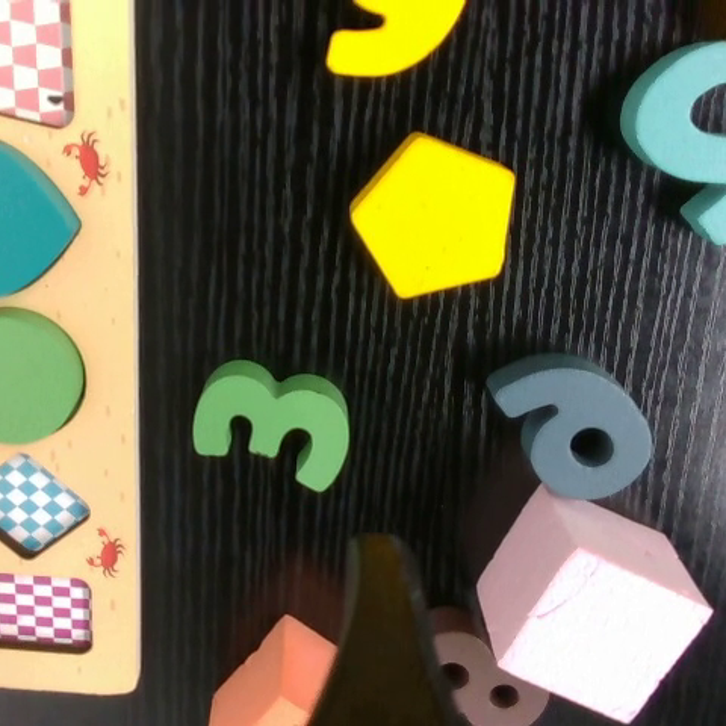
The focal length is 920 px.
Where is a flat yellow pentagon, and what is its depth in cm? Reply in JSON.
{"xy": [434, 212], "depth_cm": 19.8}
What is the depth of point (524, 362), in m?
0.215
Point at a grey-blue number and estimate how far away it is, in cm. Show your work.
Pixel: (575, 431)
Edge pixels: (538, 355), (616, 492)
Size in pixels = sqrt((616 - 538)^2 + (492 - 355)^2) = 158 px
Physical size ≈ 3.6 cm
Depth = focal length * physical size / size in pixels = 920 * 3.6 / 158 = 21.0 cm
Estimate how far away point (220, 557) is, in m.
0.241
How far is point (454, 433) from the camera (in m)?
0.224
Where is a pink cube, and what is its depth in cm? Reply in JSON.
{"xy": [590, 598], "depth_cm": 20.1}
